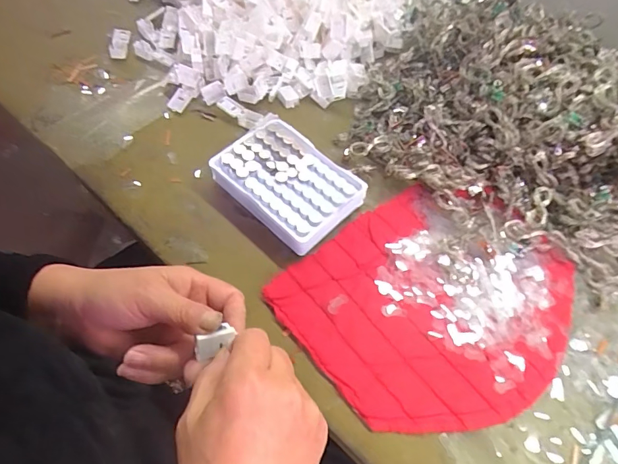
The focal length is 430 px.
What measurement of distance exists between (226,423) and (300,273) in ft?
0.632

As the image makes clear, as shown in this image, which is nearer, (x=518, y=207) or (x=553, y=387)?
(x=553, y=387)

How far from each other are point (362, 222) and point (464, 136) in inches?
5.99

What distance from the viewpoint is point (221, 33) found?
1.751ft

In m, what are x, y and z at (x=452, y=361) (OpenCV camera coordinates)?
(0.122, 0.110, 0.364)

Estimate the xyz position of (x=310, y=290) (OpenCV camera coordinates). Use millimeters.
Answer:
(1, 53, 386)

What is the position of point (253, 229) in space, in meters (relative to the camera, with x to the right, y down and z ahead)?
(-0.054, -0.002, 0.418)

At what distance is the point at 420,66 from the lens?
54.6cm

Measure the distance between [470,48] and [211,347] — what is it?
1.437ft

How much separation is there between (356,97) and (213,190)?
22.4 cm

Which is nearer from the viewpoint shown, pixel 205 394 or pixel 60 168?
pixel 205 394

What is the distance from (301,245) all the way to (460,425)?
19.8 centimetres

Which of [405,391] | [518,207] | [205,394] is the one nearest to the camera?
[205,394]

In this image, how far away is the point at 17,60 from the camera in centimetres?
51.8

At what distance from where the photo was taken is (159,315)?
289 millimetres

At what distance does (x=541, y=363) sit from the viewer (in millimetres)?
371

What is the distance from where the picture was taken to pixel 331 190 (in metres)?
0.426

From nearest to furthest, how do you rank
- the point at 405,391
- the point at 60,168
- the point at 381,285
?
the point at 405,391 → the point at 381,285 → the point at 60,168

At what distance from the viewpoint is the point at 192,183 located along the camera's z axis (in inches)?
17.49

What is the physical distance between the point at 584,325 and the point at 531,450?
131 millimetres

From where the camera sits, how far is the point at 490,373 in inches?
14.20

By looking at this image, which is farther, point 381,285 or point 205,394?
point 381,285

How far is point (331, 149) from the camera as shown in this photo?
19.87 inches
